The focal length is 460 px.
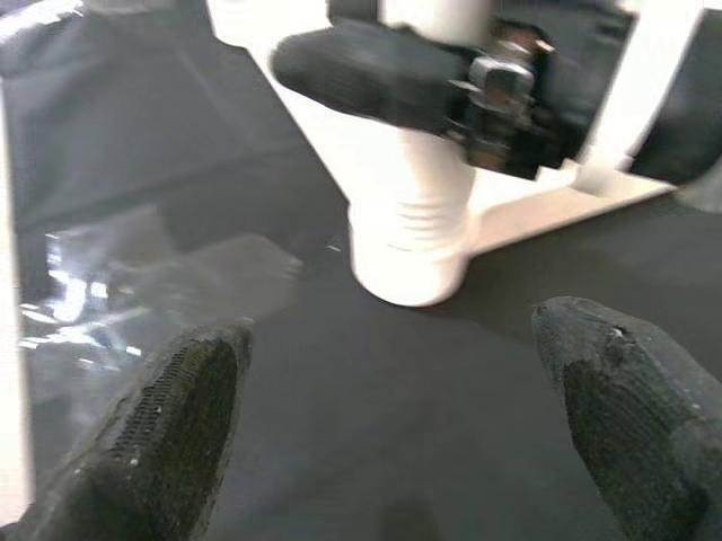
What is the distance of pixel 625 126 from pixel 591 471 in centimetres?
7.6

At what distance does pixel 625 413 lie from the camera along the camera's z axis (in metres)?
0.069

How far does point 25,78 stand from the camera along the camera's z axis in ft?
1.094

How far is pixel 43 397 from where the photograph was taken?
188 mm

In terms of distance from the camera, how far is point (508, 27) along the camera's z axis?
0.369ft

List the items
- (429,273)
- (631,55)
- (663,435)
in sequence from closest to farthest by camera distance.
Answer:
(663,435) → (631,55) → (429,273)

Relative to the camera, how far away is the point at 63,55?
35.3 cm

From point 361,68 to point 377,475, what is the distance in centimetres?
14.5

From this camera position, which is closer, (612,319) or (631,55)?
(612,319)

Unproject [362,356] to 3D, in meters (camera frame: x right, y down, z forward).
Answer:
(-0.003, 0.041, 0.207)

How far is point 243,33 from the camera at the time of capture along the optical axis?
1.197 ft

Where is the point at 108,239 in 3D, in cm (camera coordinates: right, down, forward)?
(-13.9, -1.4, 24.1)

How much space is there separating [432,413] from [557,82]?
13.4 cm

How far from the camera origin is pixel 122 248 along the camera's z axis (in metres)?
0.239

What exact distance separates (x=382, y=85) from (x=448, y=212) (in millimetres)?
78

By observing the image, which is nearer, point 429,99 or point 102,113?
point 429,99

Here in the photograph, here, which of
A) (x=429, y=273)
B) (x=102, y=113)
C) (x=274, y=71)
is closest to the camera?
(x=274, y=71)

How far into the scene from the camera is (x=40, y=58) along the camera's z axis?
0.349m

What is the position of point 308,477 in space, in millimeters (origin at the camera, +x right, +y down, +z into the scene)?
(-24, 81, 175)

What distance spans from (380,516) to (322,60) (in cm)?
15.5

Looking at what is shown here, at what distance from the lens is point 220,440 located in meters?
0.079

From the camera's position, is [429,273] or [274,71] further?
[429,273]

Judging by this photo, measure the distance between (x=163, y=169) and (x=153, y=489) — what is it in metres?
0.251
